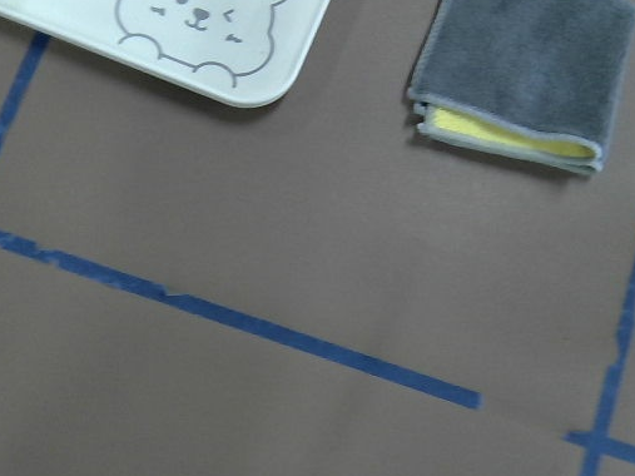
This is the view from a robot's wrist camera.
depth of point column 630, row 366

34.4 centimeters

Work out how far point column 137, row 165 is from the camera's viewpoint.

34.9 centimeters

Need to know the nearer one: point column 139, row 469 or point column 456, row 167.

point column 139, row 469

